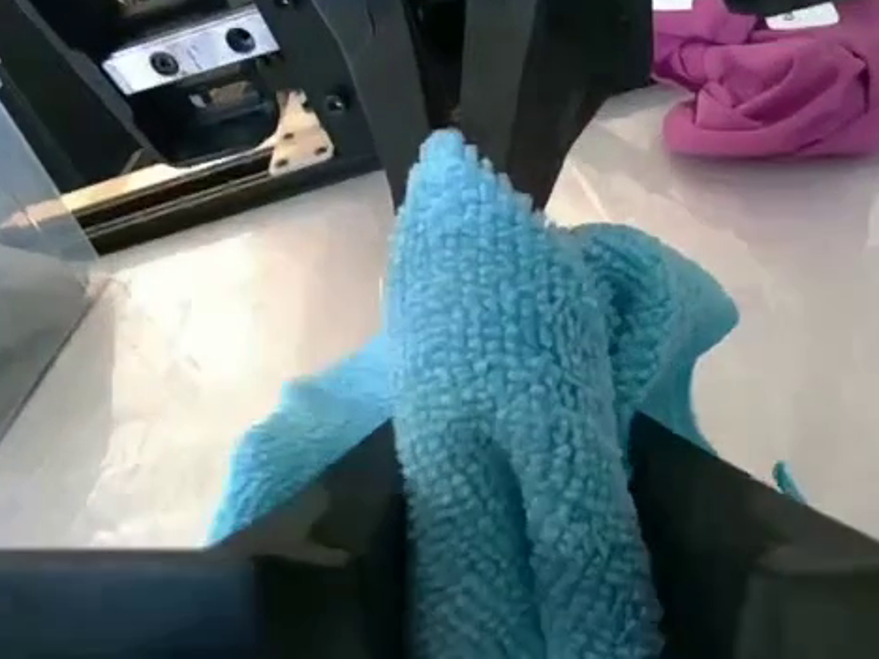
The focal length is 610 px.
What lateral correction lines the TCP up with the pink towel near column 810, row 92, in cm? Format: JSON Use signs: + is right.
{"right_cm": 15}

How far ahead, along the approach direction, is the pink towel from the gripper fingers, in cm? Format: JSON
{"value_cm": 21}

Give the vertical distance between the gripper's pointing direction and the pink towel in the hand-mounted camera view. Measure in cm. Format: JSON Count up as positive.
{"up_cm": 6}

